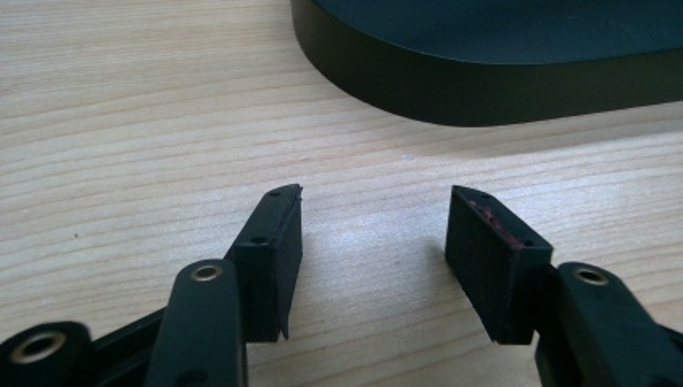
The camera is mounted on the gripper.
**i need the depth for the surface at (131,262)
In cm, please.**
I'd say 10.7 cm.

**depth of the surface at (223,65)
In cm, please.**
It's roughly 15.3 cm from the lens.

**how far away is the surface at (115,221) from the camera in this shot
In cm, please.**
It's roughly 11.4 cm from the lens.

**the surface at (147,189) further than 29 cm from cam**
No

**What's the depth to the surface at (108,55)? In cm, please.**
Close to 15.5 cm.

